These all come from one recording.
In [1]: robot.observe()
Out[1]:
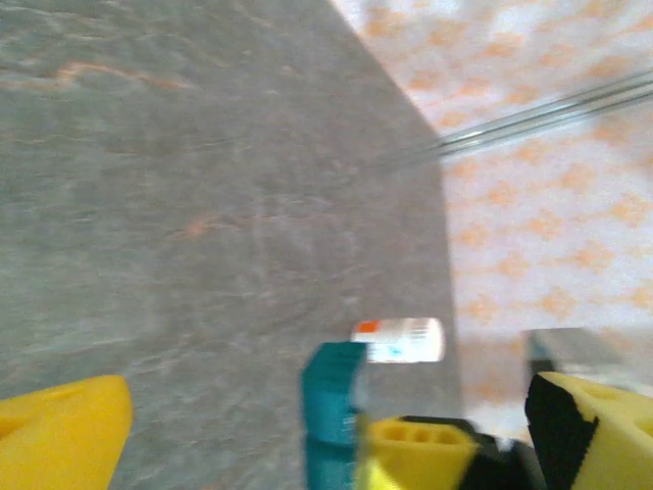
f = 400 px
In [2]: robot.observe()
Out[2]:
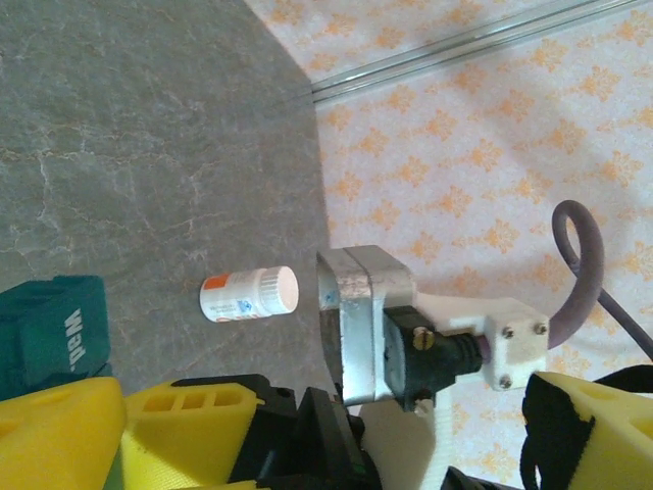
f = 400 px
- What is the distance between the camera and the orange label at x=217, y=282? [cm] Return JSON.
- {"answer_cm": 36.5}
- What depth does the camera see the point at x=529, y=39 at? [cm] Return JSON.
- {"answer_cm": 67.1}
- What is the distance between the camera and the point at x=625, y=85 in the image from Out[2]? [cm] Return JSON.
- {"answer_cm": 61.5}
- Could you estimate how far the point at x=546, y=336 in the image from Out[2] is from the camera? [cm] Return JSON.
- {"answer_cm": 10.3}
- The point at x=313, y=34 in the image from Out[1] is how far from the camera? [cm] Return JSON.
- {"answer_cm": 45.4}
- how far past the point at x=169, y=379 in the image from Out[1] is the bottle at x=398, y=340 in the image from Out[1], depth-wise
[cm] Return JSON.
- {"answer_cm": 14.3}
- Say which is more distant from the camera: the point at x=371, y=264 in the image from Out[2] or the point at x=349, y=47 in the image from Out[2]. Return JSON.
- {"answer": "point at x=349, y=47 in the image from Out[2]"}
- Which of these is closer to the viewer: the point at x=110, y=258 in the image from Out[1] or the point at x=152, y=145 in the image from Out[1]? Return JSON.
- {"answer": "point at x=110, y=258 in the image from Out[1]"}
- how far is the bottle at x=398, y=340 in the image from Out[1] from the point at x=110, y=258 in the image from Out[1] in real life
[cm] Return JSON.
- {"answer_cm": 26.4}
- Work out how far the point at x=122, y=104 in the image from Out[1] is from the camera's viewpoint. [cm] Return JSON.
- {"answer_cm": 24.5}
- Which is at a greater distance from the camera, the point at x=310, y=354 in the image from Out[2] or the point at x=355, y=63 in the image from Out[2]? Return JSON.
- {"answer": "point at x=355, y=63 in the image from Out[2]"}
